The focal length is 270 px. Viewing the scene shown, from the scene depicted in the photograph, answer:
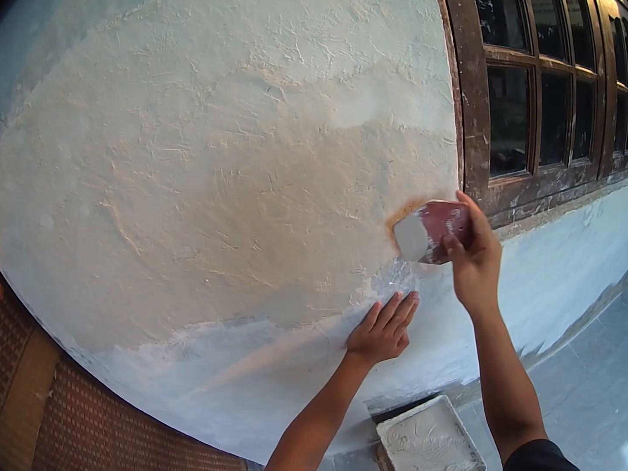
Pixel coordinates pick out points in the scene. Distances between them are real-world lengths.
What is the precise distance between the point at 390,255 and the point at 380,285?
2.29 inches

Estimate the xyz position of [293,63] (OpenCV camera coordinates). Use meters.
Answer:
(-0.024, -0.169, 0.222)

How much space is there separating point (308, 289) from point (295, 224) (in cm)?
10.9

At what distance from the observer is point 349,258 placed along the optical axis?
358 millimetres

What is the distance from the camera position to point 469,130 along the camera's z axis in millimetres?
311

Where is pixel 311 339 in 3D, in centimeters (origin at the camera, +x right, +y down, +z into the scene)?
(-0.7, 18.2, 44.3)

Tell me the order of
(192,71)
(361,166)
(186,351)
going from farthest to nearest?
(186,351), (361,166), (192,71)

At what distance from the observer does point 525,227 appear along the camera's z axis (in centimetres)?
39.2

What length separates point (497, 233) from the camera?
40.1 centimetres

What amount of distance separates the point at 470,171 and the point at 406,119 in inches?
6.20

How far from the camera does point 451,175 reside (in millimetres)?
309

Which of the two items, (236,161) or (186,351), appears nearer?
(236,161)

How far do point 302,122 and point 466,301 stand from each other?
27.1cm

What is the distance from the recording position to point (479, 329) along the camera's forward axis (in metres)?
0.268

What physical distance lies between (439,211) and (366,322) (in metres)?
0.228

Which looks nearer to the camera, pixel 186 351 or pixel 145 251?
pixel 145 251

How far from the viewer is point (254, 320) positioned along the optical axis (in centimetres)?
40.1

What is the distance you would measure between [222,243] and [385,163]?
0.719 ft

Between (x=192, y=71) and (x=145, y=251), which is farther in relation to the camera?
(x=145, y=251)

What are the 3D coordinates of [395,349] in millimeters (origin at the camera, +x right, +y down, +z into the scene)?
(147, 208, 438)

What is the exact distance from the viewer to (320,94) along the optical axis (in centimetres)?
24.3

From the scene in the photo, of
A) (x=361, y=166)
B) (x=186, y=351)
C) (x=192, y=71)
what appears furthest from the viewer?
(x=186, y=351)

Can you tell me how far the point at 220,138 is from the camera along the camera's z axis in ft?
0.827
